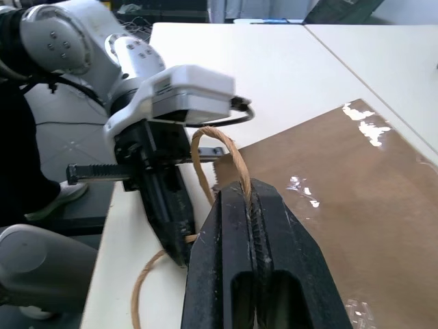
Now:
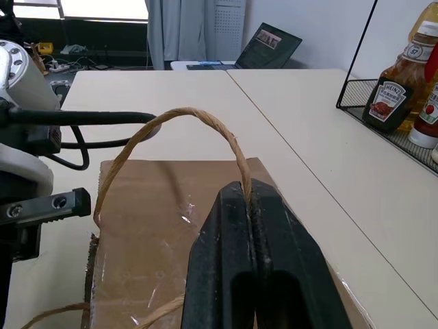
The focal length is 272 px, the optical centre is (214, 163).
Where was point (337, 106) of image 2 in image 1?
[436, 67]
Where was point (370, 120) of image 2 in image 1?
out of view
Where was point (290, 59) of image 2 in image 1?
[372, 15]
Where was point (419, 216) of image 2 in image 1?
out of view
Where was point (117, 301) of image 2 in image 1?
hidden
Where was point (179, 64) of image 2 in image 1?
[243, 22]
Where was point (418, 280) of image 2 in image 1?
out of view
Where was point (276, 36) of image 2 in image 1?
out of view
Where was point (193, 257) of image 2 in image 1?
on the gripper
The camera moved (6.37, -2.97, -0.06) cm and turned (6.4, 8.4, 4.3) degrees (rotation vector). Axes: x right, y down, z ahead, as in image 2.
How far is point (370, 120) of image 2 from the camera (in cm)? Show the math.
Match in image 1: out of view, so can't triangulate
Depth by eye: about 52.8 cm
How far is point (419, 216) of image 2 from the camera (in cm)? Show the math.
Match in image 1: out of view, so can't triangulate
Depth by eye: about 34.5 cm
